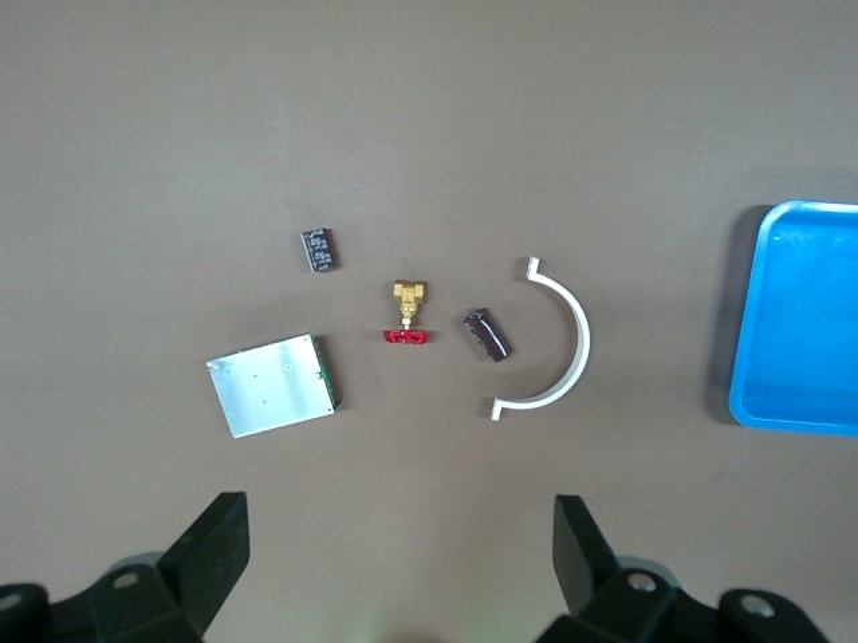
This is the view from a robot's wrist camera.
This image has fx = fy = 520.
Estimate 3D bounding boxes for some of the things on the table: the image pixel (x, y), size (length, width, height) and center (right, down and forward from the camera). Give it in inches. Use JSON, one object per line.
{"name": "black capacitor", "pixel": [480, 323], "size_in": [2.5, 1.2, 1.0], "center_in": [2.8, 0.6, 24.2]}
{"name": "white curved handle", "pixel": [574, 371], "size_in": [7.6, 3.8, 1.0], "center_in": [5.5, 1.1, 24.2]}

